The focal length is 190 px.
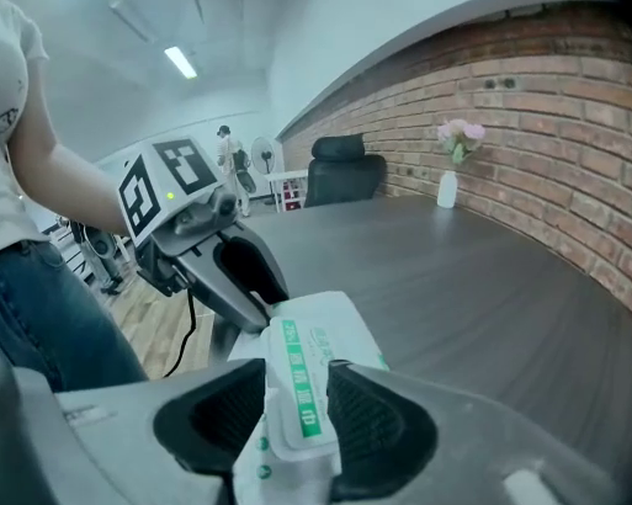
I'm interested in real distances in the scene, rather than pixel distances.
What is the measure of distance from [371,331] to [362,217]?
1.323 ft

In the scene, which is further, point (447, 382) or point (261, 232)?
point (261, 232)

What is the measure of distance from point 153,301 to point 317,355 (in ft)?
6.17

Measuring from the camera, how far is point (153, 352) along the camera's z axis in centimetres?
81.6

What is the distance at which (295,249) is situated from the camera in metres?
0.38

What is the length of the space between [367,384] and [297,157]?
3400 mm

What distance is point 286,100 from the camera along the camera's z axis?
226.0 centimetres

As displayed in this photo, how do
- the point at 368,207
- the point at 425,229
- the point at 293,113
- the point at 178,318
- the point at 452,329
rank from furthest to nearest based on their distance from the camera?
the point at 293,113 > the point at 178,318 > the point at 368,207 > the point at 425,229 > the point at 452,329

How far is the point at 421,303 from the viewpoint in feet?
0.75

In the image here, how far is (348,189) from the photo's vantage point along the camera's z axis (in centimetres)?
114.0

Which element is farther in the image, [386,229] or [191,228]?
[386,229]

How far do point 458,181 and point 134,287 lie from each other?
8.962 ft

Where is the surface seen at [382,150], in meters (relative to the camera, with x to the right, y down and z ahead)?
(0.406, -0.611, 1.030)

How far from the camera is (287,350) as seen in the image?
12.8 cm

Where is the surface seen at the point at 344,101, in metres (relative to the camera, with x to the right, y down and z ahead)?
(0.244, -1.187, 1.250)

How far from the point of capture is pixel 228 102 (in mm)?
3236

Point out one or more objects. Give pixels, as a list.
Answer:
- brick wall [567,112]
- dark table [481,309]

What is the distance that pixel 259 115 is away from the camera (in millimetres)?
3589
